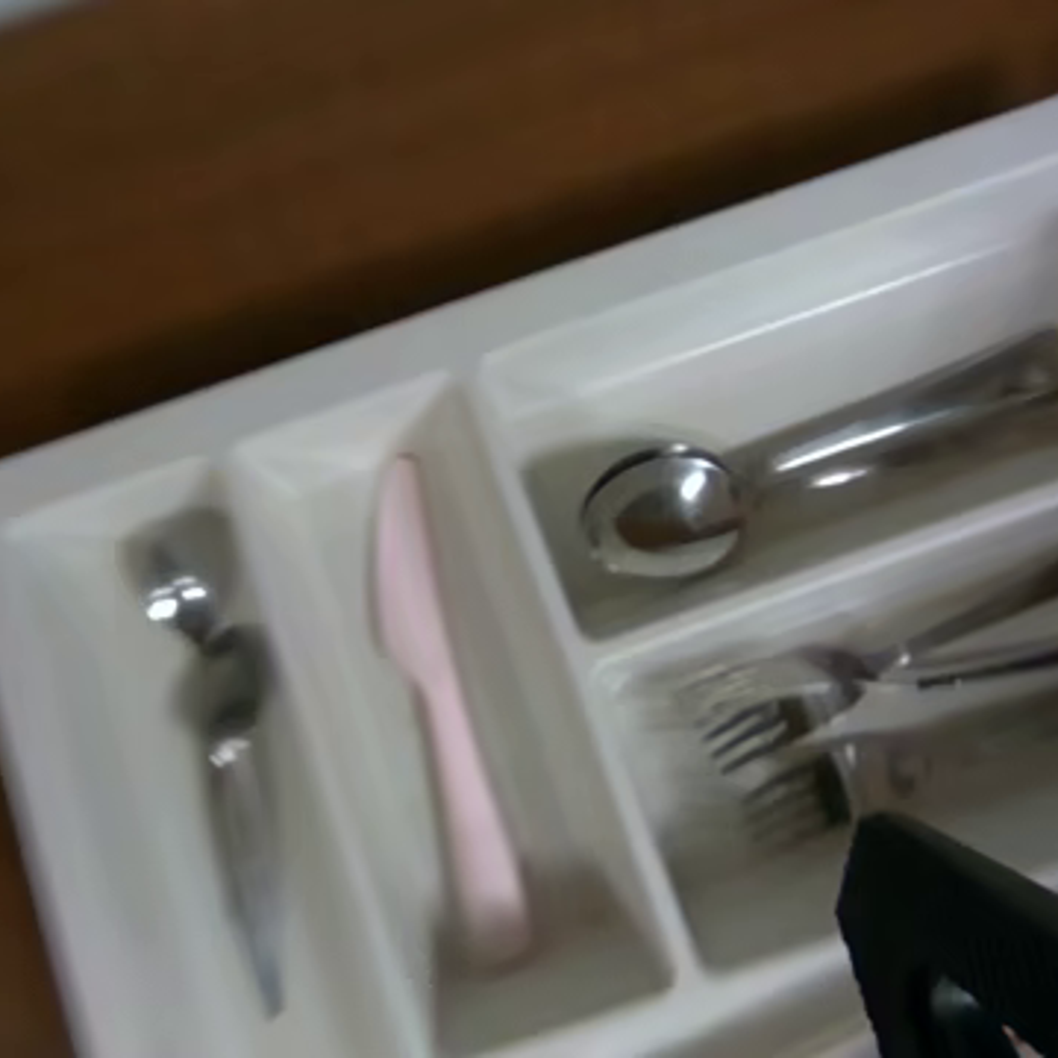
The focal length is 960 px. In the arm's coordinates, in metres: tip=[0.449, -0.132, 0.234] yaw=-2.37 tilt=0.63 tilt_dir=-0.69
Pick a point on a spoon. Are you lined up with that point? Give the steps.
Spoon: at (674, 498)
Where the gripper would land if lowered straight down: (448, 743)
Error right in the image ≈ 0.077 m
Error up in the image ≈ 0.083 m
Image right, in the arm's axes = (cos(yaw), sin(yaw)) = (cos(-2.37), sin(-2.37)) = (-0.717, -0.697)
Image up, in the arm's axes = (-sin(yaw), cos(yaw)) = (0.697, -0.717)
Move = error right × image right + error up × image up = 0.077 × (-0.717, -0.697) + 0.083 × (0.697, -0.717) = (0.003, -0.113) m
Target = tip + move = (0.449, -0.132) + (0.003, -0.113) = (0.452, -0.245) m
Length of the move = √(0.003² + (-0.113)²) = 0.113 m
Lined up (within 0.02 m)? 0.113 ≥ 0.02, so no
